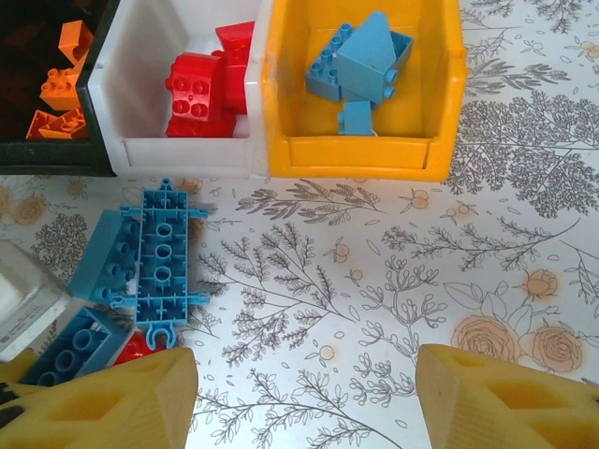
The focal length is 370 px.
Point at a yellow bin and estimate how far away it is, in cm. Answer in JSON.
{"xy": [415, 123], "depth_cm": 28.6}
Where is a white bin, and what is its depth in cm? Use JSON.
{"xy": [151, 32], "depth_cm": 29.7}
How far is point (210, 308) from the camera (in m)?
0.256
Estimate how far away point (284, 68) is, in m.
0.247
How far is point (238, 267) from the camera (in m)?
0.264
